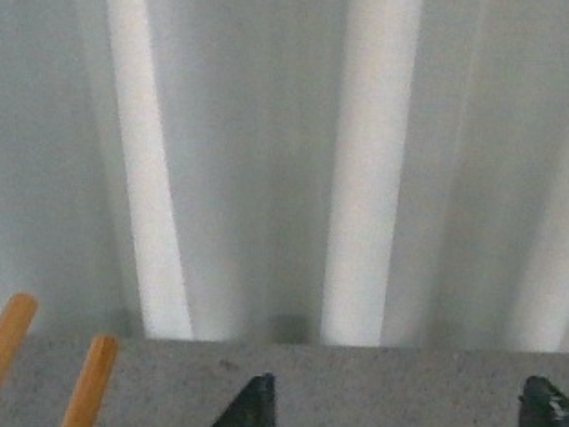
Operator: How far into the scene is the point at column 220, row 175, counting from the camera?
Robot: 50.9 cm
Operator: Depth ordering question: the point at column 171, row 42 in front of the point at column 288, row 349 relative to the camera?
Robot: yes
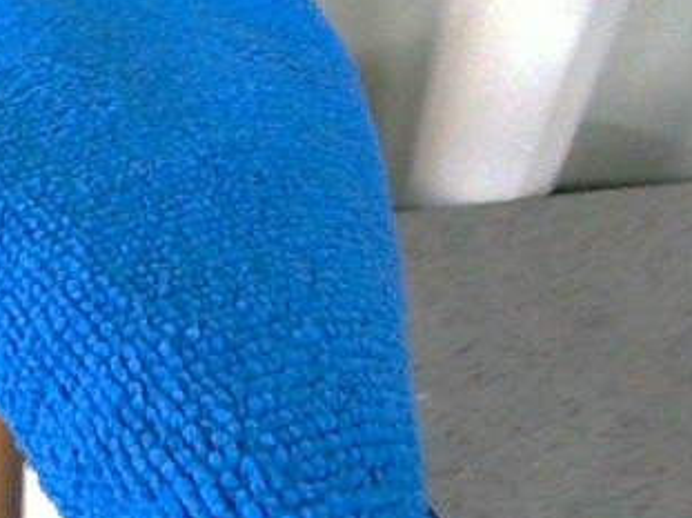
Operator: How far into the scene is the point at column 461, row 52, counting from the camera?
Robot: 39.4 cm
Operator: Depth ordering question: the point at column 446, row 7 in front of the point at column 3, row 292 relative to the camera?
Robot: no
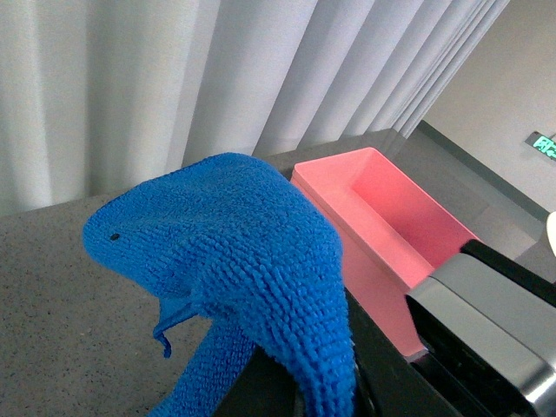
Operator: How far into the scene is the point at column 232, row 105, counting from the camera?
Robot: 59.7 cm
Operator: Depth ordering question: the point at column 365, row 367 in front of the point at column 68, row 203 relative to the camera?
Robot: yes
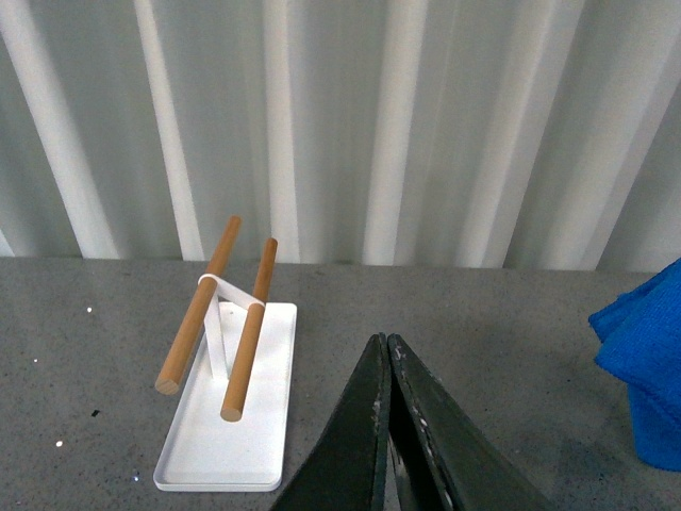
Operator: How far into the scene is the point at column 254, row 441, counting from the camera?
Robot: 40.0 cm
Operator: Depth ordering question: the point at column 605, row 188 in front of the point at column 23, row 86 relative to the camera?
Robot: no
